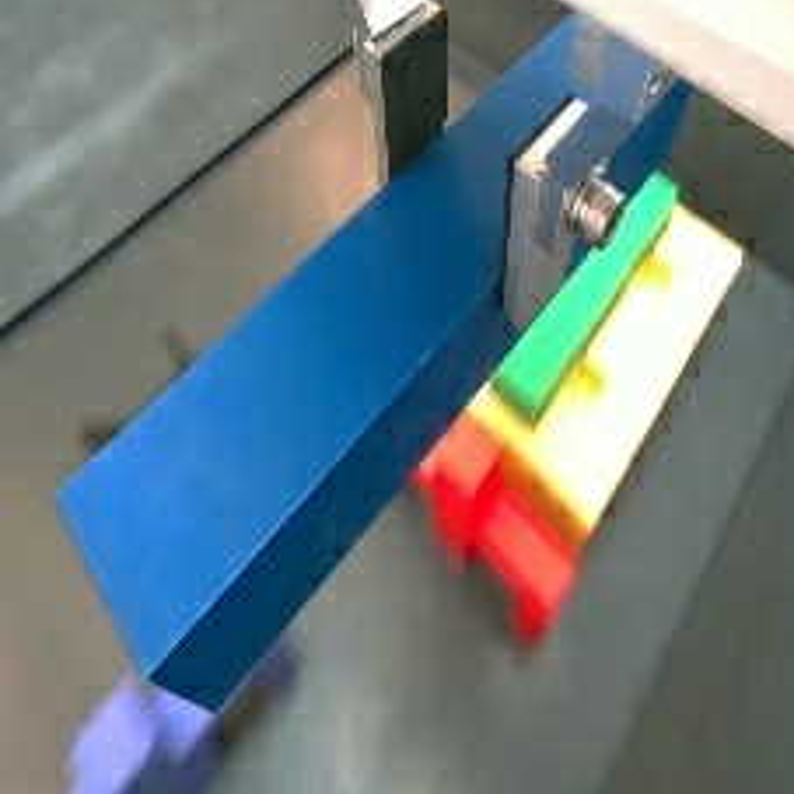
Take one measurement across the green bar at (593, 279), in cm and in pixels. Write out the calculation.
Physical size ≈ 20.4 cm
Edge pixels: (511, 404), (664, 174)
Size in the image = sqrt((664 - 511)^2 + (404 - 174)^2) = 276 px
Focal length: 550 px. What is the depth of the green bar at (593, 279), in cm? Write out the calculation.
Distance from the camera = focal length * physical size / size in the image = 550 * 20.4 / 276 = 40.7 cm
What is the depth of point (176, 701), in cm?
29.6
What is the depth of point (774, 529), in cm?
37.4
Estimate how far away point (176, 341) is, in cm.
42.5
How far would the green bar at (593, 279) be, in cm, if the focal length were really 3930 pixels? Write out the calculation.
Distance from the camera = focal length * physical size / size in the image = 3930 * 20.4 / 276 = 290.5 cm
